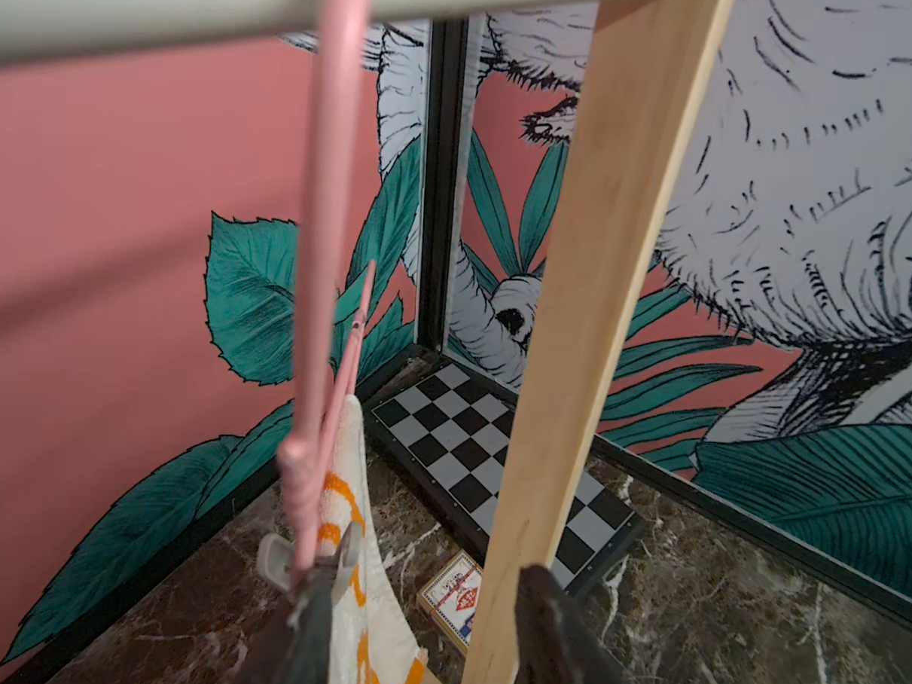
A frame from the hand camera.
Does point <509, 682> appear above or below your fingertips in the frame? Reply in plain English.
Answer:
Point <509, 682> appears below the fingertips in the frame.
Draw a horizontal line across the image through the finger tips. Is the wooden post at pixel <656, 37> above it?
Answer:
Yes.
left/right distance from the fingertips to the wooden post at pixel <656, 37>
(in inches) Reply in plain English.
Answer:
Should be 2.2 inches right.
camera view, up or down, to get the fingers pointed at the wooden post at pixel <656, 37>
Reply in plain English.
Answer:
The gripper should go up.
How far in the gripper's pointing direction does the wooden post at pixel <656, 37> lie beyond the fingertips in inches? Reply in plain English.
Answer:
2.7 inches forward.
